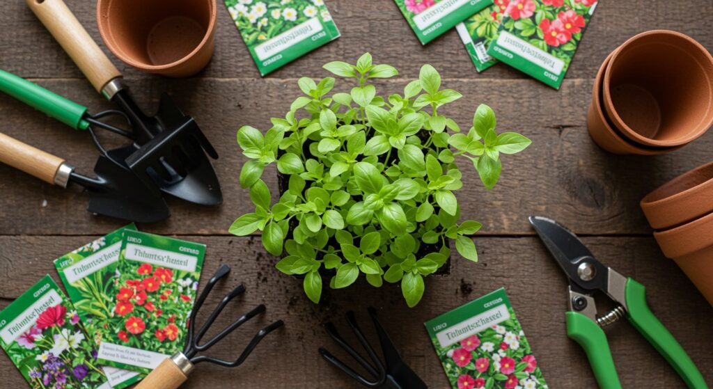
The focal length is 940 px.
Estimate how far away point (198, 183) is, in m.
0.813
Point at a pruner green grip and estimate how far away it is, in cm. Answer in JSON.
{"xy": [661, 335], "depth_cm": 79.1}
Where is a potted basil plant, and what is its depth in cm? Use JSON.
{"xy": [368, 179], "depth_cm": 65.3}
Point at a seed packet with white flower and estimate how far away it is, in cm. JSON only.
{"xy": [94, 291], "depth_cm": 81.4}
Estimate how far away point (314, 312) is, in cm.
80.8
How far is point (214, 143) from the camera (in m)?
0.819
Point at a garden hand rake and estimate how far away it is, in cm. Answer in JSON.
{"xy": [189, 357], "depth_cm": 79.2}
